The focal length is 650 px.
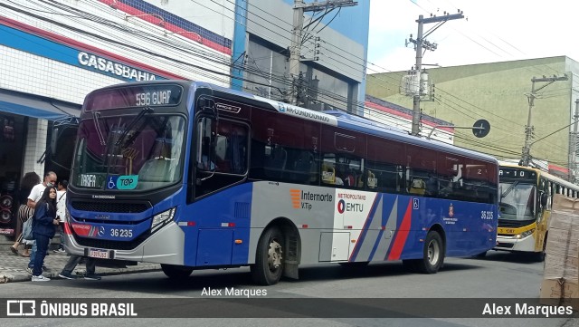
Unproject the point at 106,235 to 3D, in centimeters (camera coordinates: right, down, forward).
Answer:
(-284, 112, 1010)

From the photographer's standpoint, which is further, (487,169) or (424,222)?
(487,169)

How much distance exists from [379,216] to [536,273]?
7238mm

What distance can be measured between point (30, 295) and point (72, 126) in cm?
292

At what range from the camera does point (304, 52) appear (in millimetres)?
26953

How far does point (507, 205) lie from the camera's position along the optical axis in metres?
22.8

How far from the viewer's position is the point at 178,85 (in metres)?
10.2

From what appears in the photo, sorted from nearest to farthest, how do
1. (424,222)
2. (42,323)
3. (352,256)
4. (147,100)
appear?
(42,323) < (147,100) < (352,256) < (424,222)

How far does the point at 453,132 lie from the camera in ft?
148

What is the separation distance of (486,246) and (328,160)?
319 inches

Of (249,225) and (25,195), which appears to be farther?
(25,195)

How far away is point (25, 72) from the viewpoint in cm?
1524

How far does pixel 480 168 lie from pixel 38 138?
471 inches

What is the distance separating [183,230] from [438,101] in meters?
50.2

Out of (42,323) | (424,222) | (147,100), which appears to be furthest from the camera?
(424,222)

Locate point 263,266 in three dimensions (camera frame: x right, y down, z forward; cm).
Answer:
(-45, 179, 1133)

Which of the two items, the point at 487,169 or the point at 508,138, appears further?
the point at 508,138

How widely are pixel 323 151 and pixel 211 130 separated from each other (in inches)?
125

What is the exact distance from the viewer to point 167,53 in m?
19.7

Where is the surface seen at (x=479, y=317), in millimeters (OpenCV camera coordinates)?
(2899, 2341, 9922)

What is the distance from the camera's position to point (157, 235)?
9.76 meters

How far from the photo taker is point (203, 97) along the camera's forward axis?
10.2m

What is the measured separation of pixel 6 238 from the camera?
51.7ft
